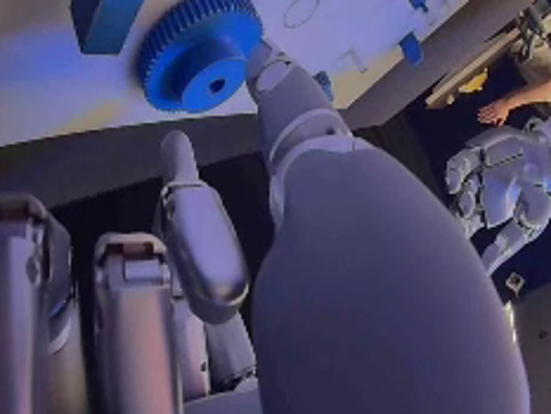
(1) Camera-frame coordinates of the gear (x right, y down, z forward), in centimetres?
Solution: (-2.7, -5.0, 12.4)
